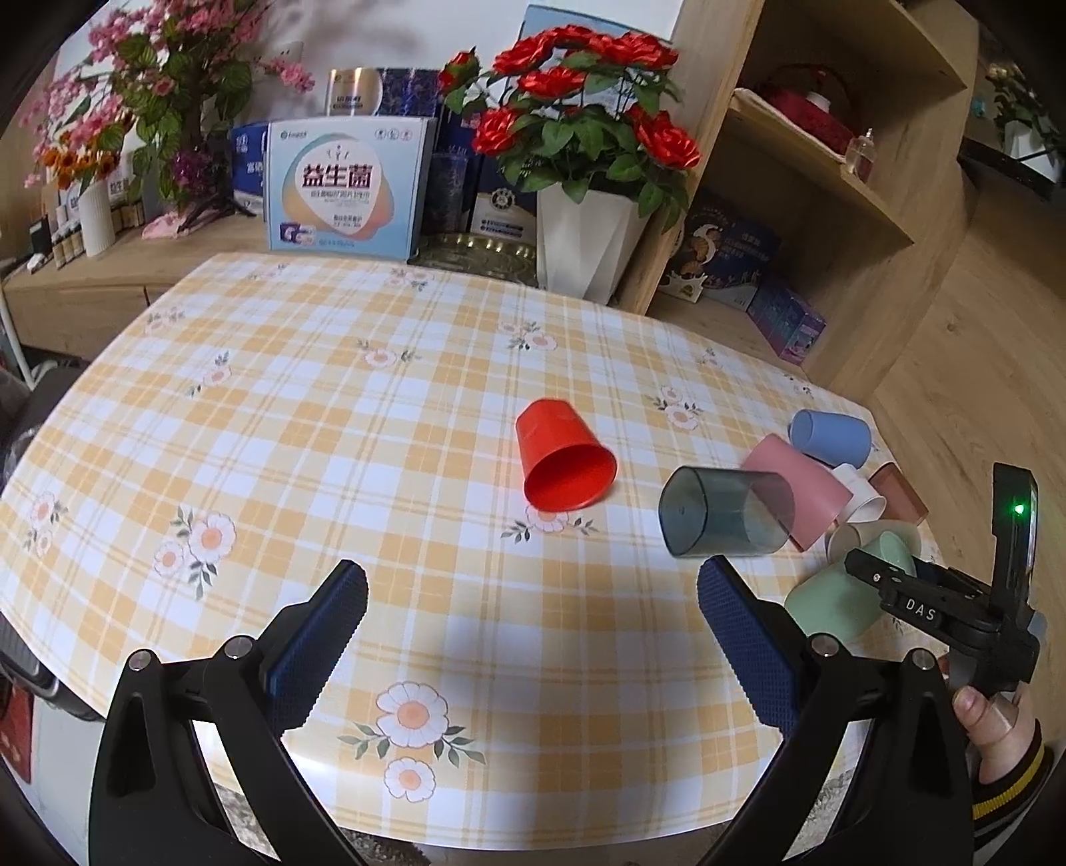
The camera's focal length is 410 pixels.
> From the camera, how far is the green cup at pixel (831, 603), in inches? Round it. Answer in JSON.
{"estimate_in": 9}
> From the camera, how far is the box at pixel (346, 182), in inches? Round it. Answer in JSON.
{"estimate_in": 19}
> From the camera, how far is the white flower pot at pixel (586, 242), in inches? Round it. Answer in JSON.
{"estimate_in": 20}
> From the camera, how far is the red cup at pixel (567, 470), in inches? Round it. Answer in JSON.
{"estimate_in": 12}
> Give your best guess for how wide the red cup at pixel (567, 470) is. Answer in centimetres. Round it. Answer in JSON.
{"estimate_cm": 6}
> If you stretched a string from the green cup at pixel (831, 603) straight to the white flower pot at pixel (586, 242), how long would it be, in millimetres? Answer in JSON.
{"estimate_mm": 503}
